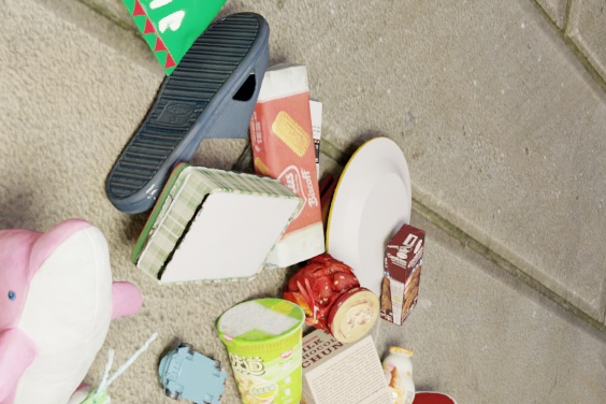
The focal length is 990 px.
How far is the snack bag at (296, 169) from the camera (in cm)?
111.6
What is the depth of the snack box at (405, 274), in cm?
133.5
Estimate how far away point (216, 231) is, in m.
0.97
